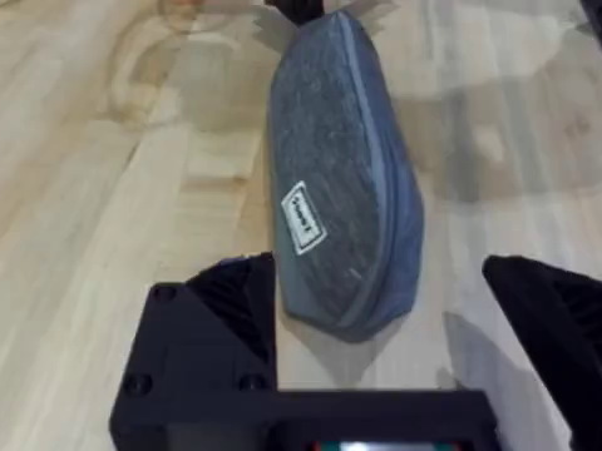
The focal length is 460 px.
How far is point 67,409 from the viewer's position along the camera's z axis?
0.736ft

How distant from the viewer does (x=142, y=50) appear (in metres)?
0.410

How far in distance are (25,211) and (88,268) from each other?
70mm

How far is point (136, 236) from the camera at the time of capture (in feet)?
0.945

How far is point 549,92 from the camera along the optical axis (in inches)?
15.44

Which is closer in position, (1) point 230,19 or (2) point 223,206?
(2) point 223,206

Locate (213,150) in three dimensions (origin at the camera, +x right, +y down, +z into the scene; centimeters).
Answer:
(-6.5, -5.5, 33.6)

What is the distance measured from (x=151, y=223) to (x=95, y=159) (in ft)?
0.251

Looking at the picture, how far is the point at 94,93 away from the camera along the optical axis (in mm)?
371

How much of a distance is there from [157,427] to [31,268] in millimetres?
222

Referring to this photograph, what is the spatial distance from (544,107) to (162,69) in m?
0.320

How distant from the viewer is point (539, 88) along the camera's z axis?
395 millimetres

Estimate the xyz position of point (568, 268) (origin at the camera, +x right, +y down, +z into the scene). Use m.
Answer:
(0.162, 0.026, 0.286)

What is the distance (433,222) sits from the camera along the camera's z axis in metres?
0.304

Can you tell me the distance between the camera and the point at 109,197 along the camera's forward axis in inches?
12.06

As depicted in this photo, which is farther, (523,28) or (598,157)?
(523,28)

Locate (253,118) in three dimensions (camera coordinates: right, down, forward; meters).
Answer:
(-0.037, -0.085, 0.360)

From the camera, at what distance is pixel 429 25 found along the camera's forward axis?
17.68 inches

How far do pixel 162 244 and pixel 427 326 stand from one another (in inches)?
6.55

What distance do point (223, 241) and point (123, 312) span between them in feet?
0.241

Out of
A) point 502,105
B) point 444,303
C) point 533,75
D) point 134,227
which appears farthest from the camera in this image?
point 533,75

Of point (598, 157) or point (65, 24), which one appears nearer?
point (598, 157)

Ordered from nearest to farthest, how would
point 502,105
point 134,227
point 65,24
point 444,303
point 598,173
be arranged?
1. point 444,303
2. point 134,227
3. point 598,173
4. point 502,105
5. point 65,24
